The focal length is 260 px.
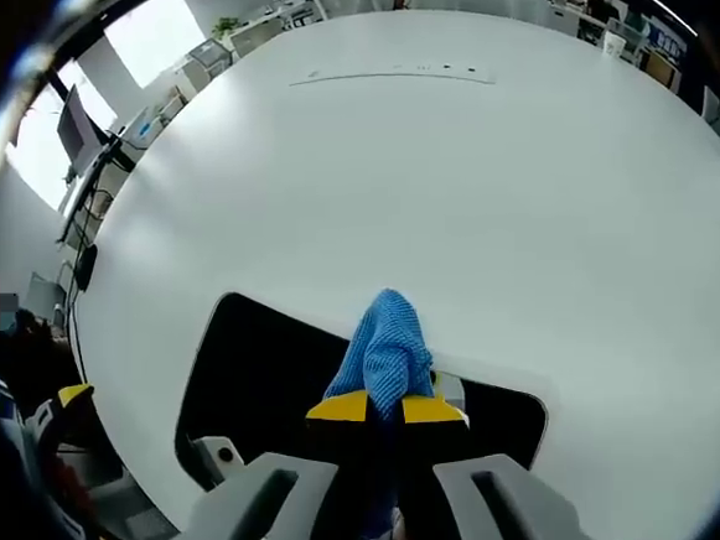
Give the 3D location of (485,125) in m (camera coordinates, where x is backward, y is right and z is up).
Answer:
(-0.196, 0.115, 0.136)

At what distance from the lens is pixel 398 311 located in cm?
11.6

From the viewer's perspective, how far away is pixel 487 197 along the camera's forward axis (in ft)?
0.535

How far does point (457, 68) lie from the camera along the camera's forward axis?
0.835ft

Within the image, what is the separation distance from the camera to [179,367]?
166mm

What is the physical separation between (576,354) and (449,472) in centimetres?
11.6

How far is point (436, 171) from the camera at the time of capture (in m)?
0.182

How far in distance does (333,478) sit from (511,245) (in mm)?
155

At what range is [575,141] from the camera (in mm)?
168

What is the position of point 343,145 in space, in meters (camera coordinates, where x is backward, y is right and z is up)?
(-0.219, -0.015, 0.114)

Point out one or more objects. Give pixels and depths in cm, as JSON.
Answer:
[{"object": "cleaning cloth", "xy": [387, 347], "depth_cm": 10.4}]

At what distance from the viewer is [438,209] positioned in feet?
0.550

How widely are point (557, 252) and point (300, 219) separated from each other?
7.25 inches

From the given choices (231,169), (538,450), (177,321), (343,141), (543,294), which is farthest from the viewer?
(231,169)

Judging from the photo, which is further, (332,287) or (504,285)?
(332,287)

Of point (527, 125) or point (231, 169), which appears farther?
point (231, 169)

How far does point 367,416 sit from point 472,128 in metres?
0.237

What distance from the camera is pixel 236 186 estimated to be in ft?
0.771
